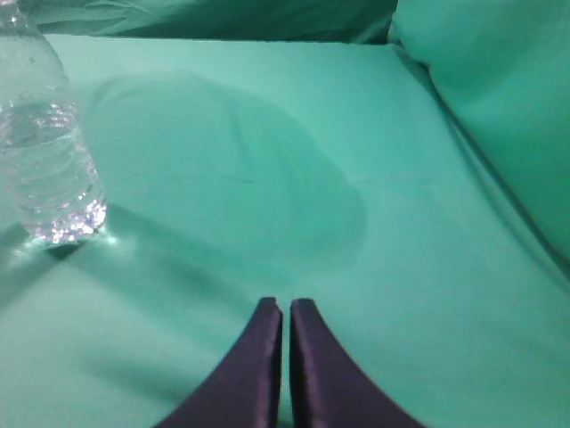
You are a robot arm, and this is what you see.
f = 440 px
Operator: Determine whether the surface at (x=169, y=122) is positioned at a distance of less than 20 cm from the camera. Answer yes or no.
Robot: no
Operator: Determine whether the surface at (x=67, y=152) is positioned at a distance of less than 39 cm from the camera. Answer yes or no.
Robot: yes
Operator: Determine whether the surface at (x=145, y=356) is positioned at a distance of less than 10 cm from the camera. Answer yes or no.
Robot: no
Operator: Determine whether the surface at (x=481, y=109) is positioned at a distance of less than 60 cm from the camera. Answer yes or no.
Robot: yes
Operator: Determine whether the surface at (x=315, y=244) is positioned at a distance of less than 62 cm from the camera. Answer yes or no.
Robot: yes
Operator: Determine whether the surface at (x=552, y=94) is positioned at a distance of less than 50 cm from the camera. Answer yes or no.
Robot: yes
